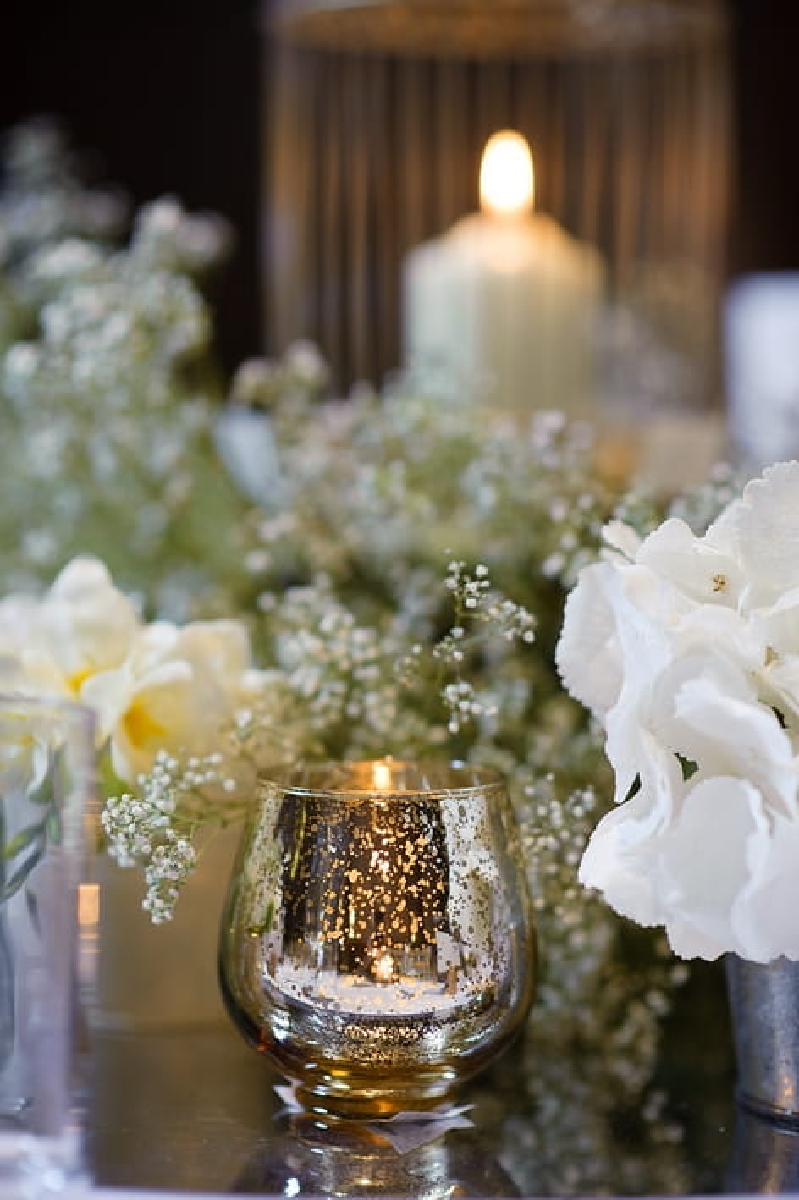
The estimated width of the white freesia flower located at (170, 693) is 4.3cm.
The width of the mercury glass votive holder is 7.8cm.
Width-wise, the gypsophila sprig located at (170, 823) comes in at 2.4cm.
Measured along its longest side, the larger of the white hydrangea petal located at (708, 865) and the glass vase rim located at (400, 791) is the glass vase rim.
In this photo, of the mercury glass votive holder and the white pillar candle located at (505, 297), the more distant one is the white pillar candle.
